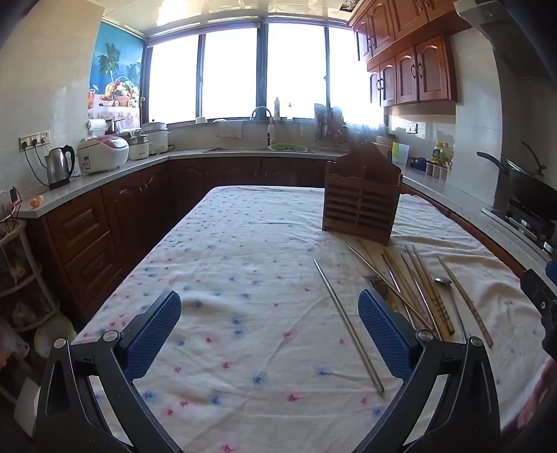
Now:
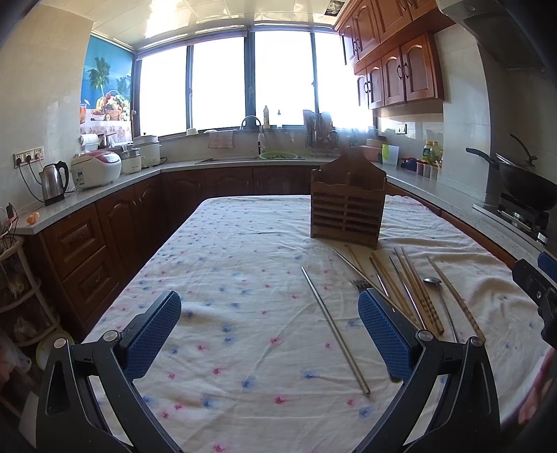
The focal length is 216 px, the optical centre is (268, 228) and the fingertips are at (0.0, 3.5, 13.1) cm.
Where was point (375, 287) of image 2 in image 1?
[388, 283]
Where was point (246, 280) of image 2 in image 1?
[257, 270]
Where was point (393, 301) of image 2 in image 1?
[405, 299]
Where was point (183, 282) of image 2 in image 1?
[191, 270]
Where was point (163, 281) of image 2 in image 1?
[170, 268]
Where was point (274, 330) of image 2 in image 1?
[286, 323]
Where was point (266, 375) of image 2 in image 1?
[278, 371]
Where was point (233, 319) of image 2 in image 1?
[244, 310]
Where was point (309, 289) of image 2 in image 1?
[322, 283]
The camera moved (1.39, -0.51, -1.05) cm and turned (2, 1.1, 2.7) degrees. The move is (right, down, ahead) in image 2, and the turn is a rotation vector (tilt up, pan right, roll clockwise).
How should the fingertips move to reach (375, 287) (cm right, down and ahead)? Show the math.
In image 1: (388, 283)
Lens distortion: too large to triangulate
Estimated depth ~ 26.3 cm
Right of the camera ~ 14.8 cm
Down from the camera ~ 8.1 cm
Offset = (right, down, depth) - fingertips = (14.8, 8.1, 26.3) - (0.0, 3.5, 13.1) = (14.8, 4.6, 13.2) cm
Between the fingers? no
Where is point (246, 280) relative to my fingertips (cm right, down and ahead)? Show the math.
In image 1: (257, 270)
Lens distortion: small
Corrected for the turn = (257, 270) rotated by (-2, -1.1, -2.7) degrees = (255, 279)
Parallax in x = 255 - 246 = 9 px, too small to triangulate
Estimated depth ~ 30.9 cm
Right of the camera = (x - centre x) * depth / focal length = (246 - 268) * 30.9 / 216 = -3.1 cm
Down from the camera = (y - centre y) * depth / focal length = (280 - 228) * 30.9 / 216 = 7.4 cm
Offset = (right, down, depth) - fingertips = (-3.1, 7.4, 30.9) - (0.0, 3.5, 13.1) = (-3.1, 3.9, 17.8) cm
Between the fingers? no
